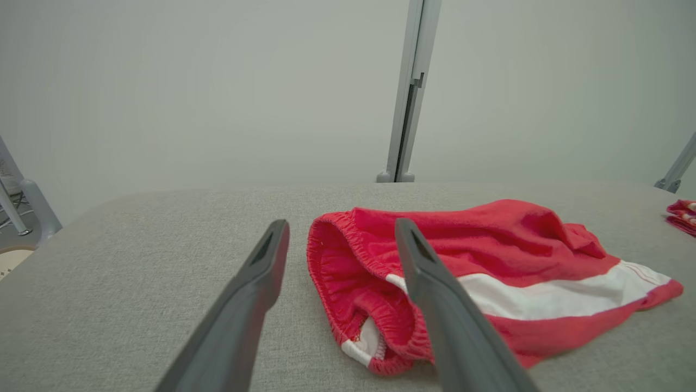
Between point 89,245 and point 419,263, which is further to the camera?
point 89,245

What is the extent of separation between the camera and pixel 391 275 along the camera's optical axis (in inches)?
6.98

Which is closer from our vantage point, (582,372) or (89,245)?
(582,372)

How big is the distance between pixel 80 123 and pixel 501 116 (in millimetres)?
1081

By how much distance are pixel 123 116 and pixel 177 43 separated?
8.88 inches

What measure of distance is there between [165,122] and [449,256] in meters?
0.73

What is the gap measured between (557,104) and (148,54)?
3.415 ft

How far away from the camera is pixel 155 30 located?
540mm

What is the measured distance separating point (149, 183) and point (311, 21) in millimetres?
594

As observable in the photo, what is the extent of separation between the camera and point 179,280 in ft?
0.80

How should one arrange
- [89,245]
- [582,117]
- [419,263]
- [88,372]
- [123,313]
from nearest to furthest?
1. [419,263]
2. [88,372]
3. [123,313]
4. [89,245]
5. [582,117]

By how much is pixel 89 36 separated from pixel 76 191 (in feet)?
1.36

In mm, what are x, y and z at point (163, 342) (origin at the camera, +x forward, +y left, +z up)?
(193, 138, -101)

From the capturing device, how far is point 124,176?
0.70 m

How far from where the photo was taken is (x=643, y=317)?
0.734ft

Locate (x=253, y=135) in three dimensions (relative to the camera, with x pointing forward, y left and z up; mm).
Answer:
(687, 245, 186)

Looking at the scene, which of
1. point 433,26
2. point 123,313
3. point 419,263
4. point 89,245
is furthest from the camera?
point 433,26

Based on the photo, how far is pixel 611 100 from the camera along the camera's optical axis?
74.5cm

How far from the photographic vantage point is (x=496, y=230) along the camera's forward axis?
0.676 feet

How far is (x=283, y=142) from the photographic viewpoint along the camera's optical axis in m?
0.71

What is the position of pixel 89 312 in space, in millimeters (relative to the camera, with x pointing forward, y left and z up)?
(214, 217, -89)

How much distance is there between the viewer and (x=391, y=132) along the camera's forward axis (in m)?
0.73

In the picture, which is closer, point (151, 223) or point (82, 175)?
point (151, 223)
